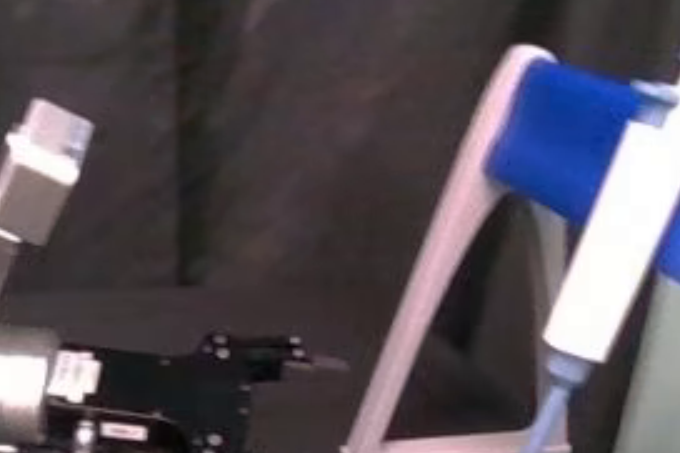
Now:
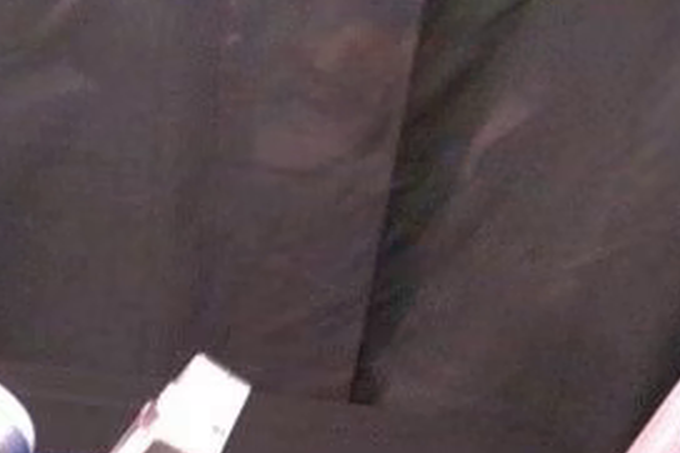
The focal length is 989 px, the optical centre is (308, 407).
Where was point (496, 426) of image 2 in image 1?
[322, 284]
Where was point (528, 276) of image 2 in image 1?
[322, 131]
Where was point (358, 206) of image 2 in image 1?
[151, 86]
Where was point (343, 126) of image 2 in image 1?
[121, 7]
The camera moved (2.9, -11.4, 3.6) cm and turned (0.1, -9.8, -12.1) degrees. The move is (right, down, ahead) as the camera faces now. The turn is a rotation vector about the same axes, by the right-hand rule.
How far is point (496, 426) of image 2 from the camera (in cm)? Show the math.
Same point in image 1: (322, 284)
Lens distortion: small
Without the rotation = (322, 284) rotated by (-0.1, 9.8, 12.1) degrees = (518, 307)
Shift in y = 307 - 426 = -119 px
Pixels from centre = 307 - 407 = -100 px
Depth = (focal length * move down - pixels from centre * move ahead) / shift = (989 * (-11.4) - (-100) * 3.6) / (-119) = (-11274.6 - (-360)) / (-119) = -10914.6 / (-119) = 91.7 cm
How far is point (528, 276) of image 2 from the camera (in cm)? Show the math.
Same point in image 1: (322, 131)
Lens distortion: small
Without the rotation = (322, 131) rotated by (-0.1, 9.8, 12.1) degrees = (551, 154)
Shift in y = 154 - 276 = -122 px
Pixels from centre = 154 - 407 = -253 px
Depth = (focal length * move down - pixels from centre * move ahead) / shift = (989 * (-11.4) - (-253) * 3.6) / (-122) = (-11274.6 - (-910.8)) / (-122) = -10363.8 / (-122) = 84.9 cm
